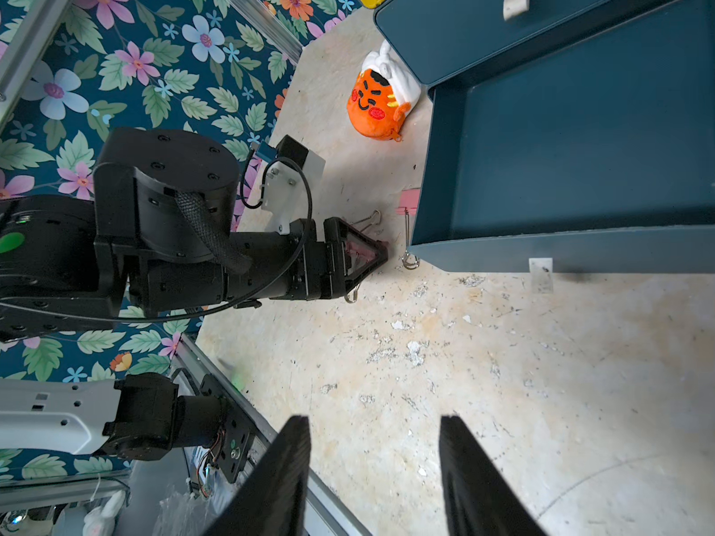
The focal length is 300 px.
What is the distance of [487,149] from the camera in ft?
0.911

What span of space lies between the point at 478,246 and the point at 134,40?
2.623 ft

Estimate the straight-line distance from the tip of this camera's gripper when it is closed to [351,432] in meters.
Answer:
0.236

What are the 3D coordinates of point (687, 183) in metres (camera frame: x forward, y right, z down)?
(0.173, 0.202, -0.048)

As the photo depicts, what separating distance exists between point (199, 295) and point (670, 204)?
1.044 feet

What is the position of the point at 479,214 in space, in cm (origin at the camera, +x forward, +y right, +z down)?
(26.6, 11.1, -4.6)

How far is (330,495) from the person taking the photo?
30.2 cm

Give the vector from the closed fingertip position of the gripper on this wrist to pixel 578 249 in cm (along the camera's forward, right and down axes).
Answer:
(7.5, 12.5, -5.8)

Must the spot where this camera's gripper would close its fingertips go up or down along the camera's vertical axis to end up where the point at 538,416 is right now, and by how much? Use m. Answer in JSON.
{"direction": "down", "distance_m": 0.046}

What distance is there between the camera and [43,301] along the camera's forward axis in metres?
0.181

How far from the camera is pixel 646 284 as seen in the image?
0.587ft

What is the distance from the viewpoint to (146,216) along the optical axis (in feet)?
0.572

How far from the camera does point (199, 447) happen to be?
1.649 ft

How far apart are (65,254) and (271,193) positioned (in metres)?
0.144

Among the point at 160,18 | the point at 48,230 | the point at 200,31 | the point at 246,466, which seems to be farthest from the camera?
the point at 200,31

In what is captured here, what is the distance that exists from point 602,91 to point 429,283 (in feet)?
0.638

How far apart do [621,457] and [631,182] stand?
16.1 centimetres

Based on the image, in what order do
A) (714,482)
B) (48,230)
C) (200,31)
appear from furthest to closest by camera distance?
1. (200,31)
2. (48,230)
3. (714,482)

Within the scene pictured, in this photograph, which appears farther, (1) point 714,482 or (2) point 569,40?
(2) point 569,40

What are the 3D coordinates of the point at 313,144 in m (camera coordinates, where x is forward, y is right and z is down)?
(0.542, -0.077, -0.208)

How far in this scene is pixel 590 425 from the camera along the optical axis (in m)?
0.181

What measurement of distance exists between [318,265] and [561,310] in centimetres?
18.4

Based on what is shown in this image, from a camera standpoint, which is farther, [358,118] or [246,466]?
[246,466]

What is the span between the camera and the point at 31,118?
0.551 metres

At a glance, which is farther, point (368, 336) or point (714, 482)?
point (368, 336)

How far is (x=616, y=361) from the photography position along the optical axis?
18.0 centimetres

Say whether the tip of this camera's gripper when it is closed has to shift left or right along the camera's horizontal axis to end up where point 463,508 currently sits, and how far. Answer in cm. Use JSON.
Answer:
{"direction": "right", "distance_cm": 2.0}
